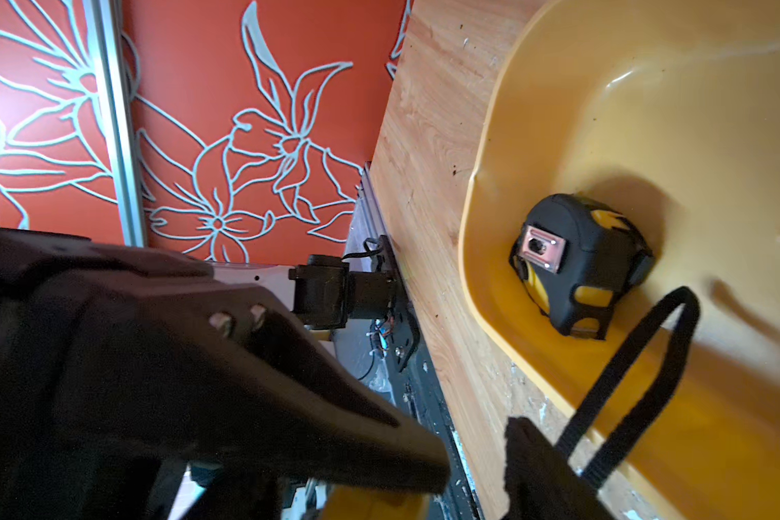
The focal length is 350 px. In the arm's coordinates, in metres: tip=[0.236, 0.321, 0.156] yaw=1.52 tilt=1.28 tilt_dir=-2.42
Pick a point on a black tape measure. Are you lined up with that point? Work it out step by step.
Black tape measure: pixel (582, 255)
Spot straight below the gripper: (626, 418)
Gap right in the picture ~ -0.018 m
Gap up in the picture ~ 0.065 m
Picture right, in the arm's axes = (cos(yaw), sin(yaw)) = (cos(1.52), sin(1.52)) = (0.051, 0.999)
Picture up, in the arm's axes = (-sin(yaw), cos(yaw)) = (-0.999, 0.051)
Move = gap right * picture right + gap up * picture up = -0.018 * (0.051, 0.999) + 0.065 * (-0.999, 0.051) = (-0.066, -0.015) m
Goal = tip + move = (0.236, 0.321) + (-0.066, -0.015) = (0.170, 0.306) m
Distance to move = sqrt((-0.066)**2 + (-0.015)**2) = 0.068 m
Lined up (within 0.02 m)? 0.068 >= 0.02, so no
